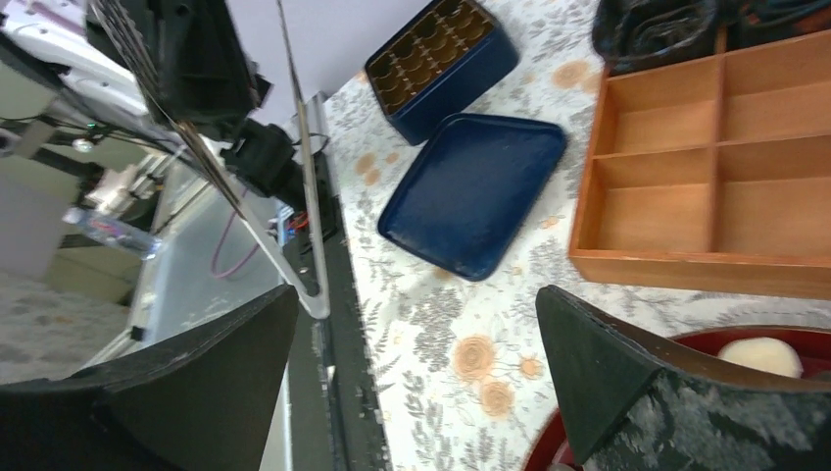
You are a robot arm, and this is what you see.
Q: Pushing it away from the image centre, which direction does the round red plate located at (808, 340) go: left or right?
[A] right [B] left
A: A
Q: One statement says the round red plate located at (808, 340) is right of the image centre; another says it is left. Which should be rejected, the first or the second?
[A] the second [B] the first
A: A
